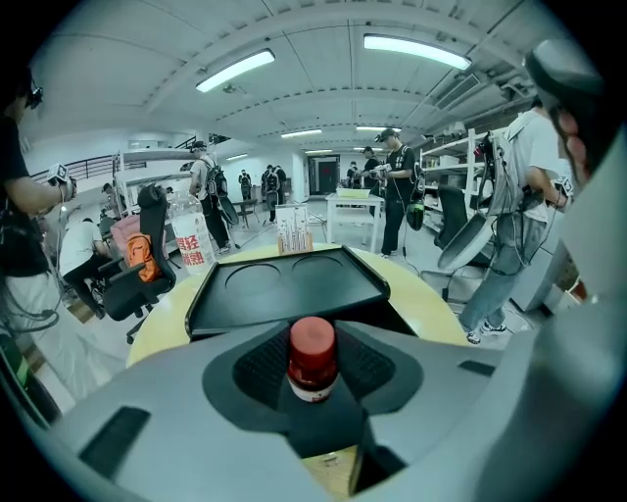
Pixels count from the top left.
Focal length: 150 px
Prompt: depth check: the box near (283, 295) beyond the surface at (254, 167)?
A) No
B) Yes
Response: A

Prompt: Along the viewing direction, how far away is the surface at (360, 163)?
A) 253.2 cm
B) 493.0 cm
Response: B

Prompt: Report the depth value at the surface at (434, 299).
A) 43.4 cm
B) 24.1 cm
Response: B

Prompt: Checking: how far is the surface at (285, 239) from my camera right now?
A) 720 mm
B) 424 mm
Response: B

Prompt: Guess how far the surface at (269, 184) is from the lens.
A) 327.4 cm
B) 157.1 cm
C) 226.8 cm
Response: A

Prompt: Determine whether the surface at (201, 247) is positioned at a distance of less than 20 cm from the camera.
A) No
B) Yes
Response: A

